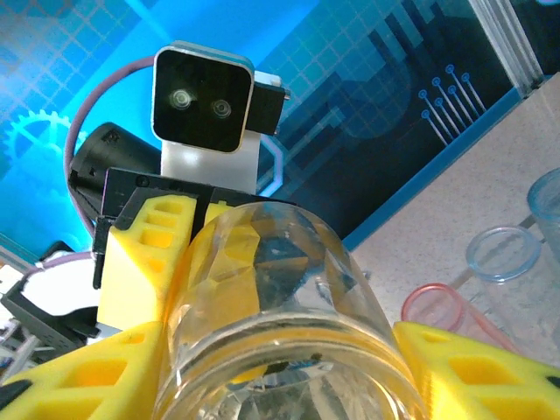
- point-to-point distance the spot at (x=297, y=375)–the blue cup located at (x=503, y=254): 0.32 m
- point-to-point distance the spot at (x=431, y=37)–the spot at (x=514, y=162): 0.30 m
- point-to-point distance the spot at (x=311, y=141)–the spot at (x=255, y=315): 0.67 m
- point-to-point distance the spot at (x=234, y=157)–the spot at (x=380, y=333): 0.13 m
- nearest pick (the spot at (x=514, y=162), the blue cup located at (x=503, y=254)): the blue cup located at (x=503, y=254)
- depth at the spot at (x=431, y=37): 0.68 m
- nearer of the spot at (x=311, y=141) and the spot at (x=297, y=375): the spot at (x=297, y=375)
